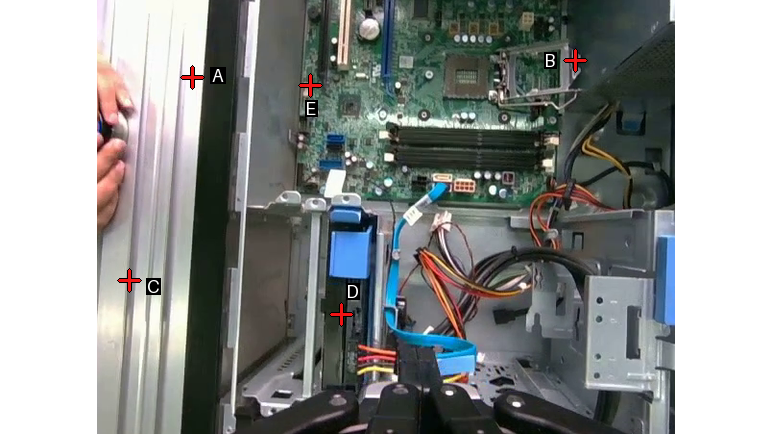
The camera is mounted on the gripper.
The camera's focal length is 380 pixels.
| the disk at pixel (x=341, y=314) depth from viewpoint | 0.223 m |
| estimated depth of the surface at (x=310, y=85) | 0.370 m |
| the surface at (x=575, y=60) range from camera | 0.326 m |
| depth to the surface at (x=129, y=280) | 0.395 m |
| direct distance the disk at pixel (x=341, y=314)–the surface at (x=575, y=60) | 0.291 m |
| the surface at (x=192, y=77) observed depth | 0.398 m |
